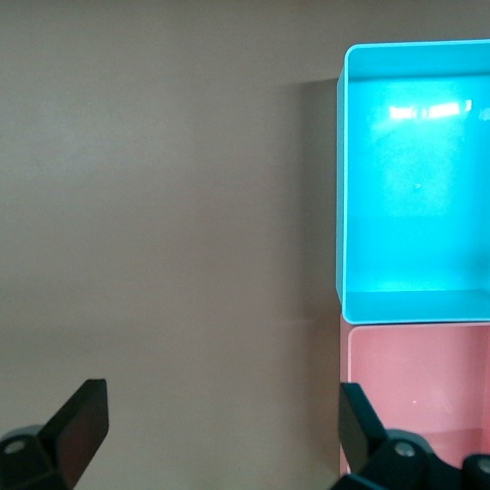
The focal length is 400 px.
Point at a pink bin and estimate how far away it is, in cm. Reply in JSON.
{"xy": [455, 383], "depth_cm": 59.5}
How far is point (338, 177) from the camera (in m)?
0.53
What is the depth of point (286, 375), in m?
0.60
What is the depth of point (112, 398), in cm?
61.3
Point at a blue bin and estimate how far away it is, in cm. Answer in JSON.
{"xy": [448, 137], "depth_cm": 53.8}
